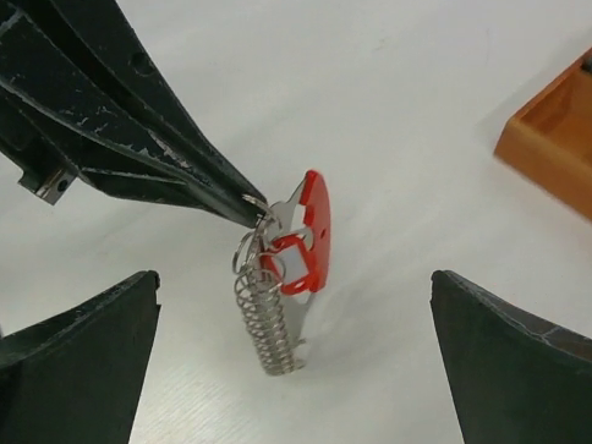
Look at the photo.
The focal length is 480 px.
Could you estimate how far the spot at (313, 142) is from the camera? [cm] 45 centimetres
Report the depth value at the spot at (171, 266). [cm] 40 centimetres
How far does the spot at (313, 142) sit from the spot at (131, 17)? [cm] 30 centimetres
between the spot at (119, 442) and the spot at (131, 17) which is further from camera the spot at (131, 17)
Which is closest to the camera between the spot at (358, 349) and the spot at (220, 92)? the spot at (358, 349)
